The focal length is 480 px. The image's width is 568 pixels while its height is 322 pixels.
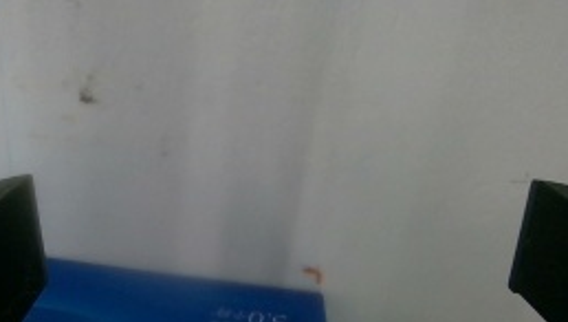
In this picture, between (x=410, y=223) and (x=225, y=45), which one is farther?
(x=410, y=223)

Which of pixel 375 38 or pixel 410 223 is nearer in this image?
pixel 375 38

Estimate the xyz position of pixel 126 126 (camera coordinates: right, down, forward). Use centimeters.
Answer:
(-7.2, -1.6, 21.2)

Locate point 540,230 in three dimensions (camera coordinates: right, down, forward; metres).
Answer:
(0.044, 0.012, 0.087)

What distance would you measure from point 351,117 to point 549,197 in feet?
0.436

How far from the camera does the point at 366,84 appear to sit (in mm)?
209

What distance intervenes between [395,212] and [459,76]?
65mm

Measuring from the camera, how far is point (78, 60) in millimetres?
203

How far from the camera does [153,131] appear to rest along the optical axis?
0.213 m

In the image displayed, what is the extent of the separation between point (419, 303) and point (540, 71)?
118 millimetres

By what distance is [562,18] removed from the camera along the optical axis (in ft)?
0.667

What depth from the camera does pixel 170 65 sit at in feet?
0.672

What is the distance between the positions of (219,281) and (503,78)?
15.6 cm

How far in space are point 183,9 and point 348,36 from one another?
0.069 m

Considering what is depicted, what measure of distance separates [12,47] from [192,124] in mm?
87

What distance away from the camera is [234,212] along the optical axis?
0.741 feet

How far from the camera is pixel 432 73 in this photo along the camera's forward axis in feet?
0.684

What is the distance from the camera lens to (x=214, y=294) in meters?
0.223

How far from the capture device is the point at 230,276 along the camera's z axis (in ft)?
0.775

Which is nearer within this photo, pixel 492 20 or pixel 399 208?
pixel 492 20

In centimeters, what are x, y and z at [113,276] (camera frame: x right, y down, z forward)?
(-8.3, 5.7, 22.4)
